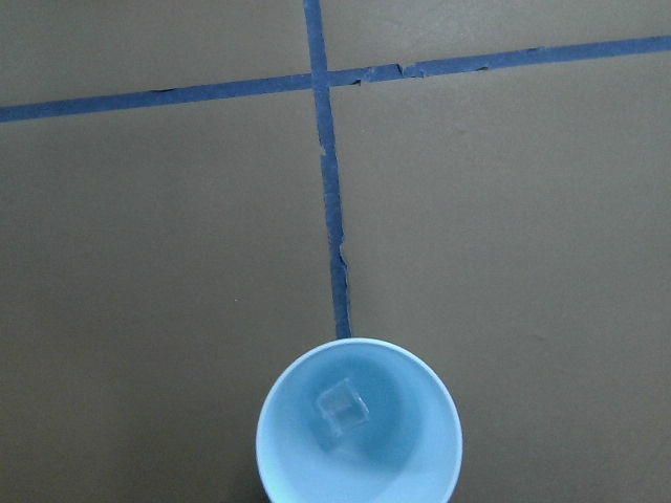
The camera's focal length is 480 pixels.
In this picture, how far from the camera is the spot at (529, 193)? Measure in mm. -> 278 mm
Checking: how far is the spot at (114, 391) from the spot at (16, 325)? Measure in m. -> 0.069 m
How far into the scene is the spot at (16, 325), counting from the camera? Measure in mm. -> 275 mm
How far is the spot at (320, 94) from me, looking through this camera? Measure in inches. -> 11.4 in
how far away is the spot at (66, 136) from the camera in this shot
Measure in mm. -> 289 mm
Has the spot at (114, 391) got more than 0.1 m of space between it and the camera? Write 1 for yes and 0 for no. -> 1
